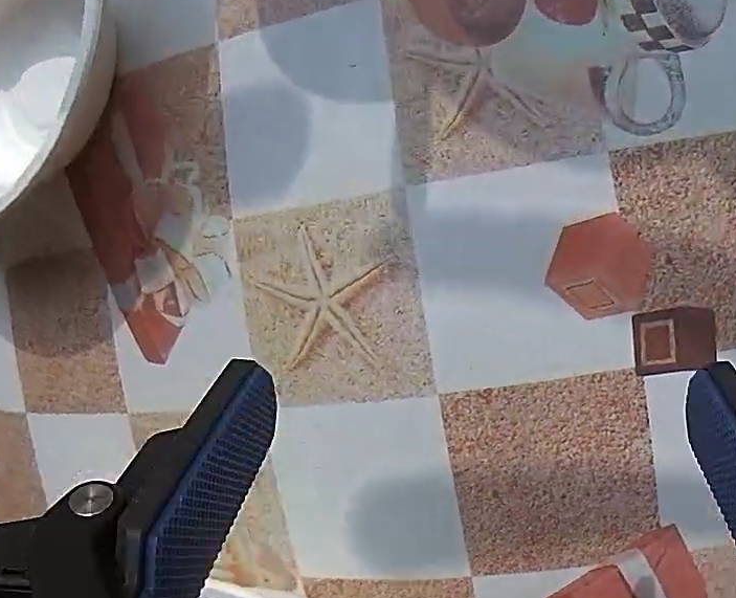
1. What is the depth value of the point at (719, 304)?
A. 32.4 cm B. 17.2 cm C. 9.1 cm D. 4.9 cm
B
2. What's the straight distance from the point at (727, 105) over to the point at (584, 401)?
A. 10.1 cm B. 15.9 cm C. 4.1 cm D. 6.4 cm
A
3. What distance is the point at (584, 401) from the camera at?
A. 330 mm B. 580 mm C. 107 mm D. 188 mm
D
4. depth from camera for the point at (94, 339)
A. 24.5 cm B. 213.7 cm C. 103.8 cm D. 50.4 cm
A
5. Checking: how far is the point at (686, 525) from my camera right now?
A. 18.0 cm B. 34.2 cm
A
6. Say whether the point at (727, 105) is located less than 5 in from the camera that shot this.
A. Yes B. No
B
